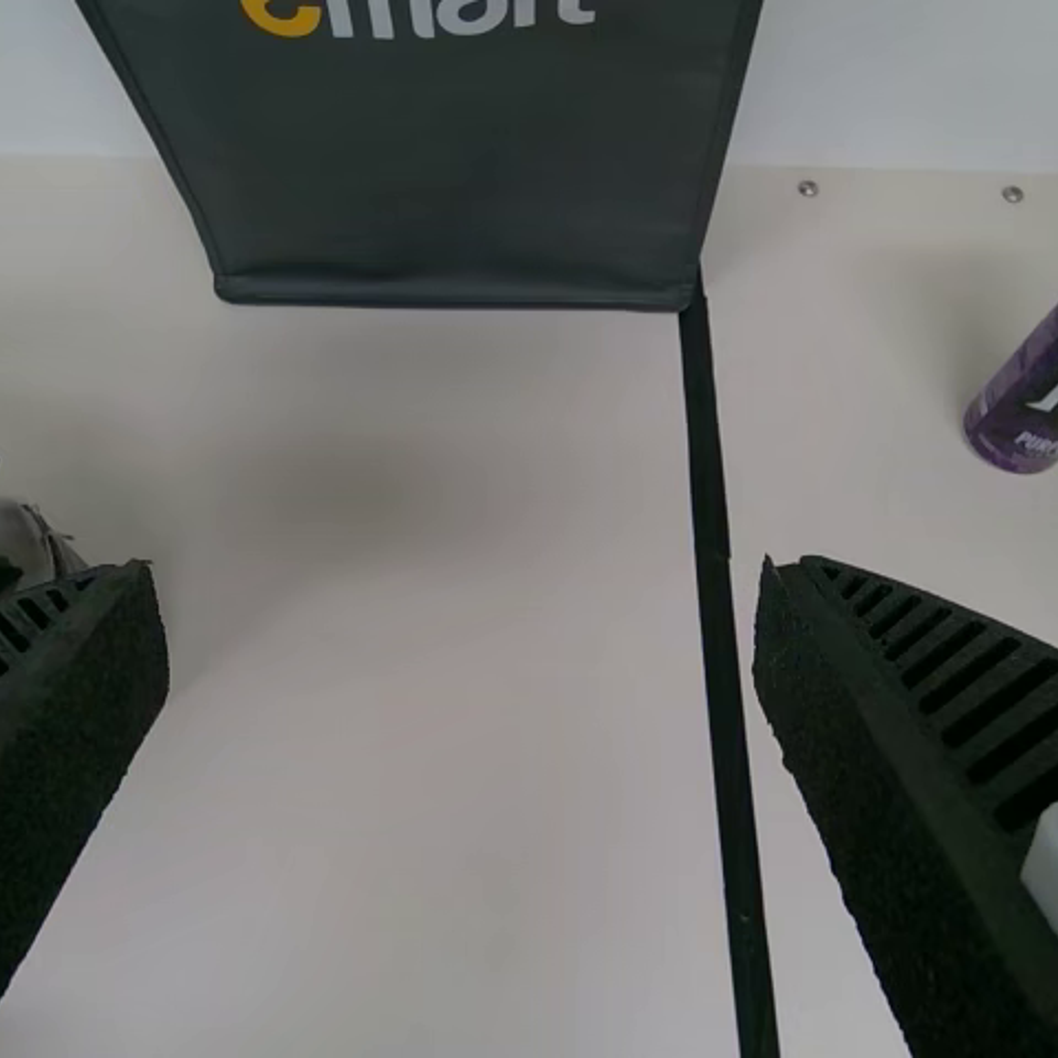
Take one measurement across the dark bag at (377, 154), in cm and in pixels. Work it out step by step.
True size ≈ 28.7 cm
Endpoints: (164, 154), (724, 154)
Size in pixels = 724 − 164 = 560 px
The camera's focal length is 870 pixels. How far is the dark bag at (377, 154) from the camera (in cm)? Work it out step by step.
Distance from the camera = focal length × true size ÷ size in pixels = 870 × 28.7 ÷ 560 = 44.6 cm
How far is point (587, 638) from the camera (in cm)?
44.8
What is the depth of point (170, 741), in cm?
42.3
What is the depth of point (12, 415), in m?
0.50
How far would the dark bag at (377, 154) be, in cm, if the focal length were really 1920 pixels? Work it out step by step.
Distance from the camera = focal length × true size ÷ size in pixels = 1920 × 28.7 ÷ 560 = 98.4 cm
